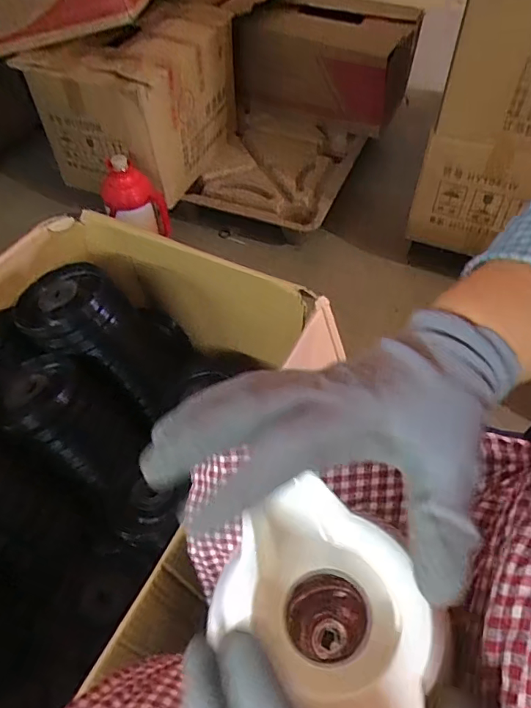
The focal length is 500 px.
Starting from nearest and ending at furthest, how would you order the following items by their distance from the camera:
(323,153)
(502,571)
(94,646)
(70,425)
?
(502,571) < (94,646) < (70,425) < (323,153)

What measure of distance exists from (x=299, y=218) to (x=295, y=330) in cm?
110.7

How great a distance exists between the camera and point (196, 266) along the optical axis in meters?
0.771

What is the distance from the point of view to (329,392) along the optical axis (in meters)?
0.221

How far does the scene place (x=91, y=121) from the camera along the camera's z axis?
149.9 centimetres

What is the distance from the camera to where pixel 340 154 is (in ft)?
7.286

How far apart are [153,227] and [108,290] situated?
807 mm

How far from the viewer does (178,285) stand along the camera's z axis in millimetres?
838

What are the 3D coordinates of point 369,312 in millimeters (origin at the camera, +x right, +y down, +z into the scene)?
(412, -162, 1979)

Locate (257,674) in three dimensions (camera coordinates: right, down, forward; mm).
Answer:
(-3, 119, 180)

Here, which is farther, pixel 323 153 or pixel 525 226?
pixel 323 153

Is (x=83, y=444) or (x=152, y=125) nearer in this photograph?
(x=83, y=444)

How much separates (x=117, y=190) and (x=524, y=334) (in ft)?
4.722

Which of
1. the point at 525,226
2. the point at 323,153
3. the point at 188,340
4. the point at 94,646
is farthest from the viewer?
the point at 323,153

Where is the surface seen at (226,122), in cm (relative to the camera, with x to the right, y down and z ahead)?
(-15.1, -89.2, 195.8)

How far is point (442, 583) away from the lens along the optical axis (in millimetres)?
191

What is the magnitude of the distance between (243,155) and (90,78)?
28.21 inches

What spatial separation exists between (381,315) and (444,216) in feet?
1.556

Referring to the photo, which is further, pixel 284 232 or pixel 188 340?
pixel 284 232

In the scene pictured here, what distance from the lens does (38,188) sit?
183.2 cm

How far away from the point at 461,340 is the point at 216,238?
5.529ft

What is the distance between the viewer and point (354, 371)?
240 mm

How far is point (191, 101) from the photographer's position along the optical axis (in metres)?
1.662
